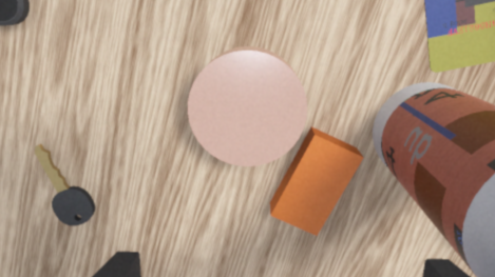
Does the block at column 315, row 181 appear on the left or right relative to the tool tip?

right

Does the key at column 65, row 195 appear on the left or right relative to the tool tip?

left

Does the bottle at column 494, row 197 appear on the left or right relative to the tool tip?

right

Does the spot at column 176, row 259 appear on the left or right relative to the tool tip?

left

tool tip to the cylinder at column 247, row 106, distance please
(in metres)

0.085

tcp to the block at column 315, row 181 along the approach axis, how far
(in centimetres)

8.5

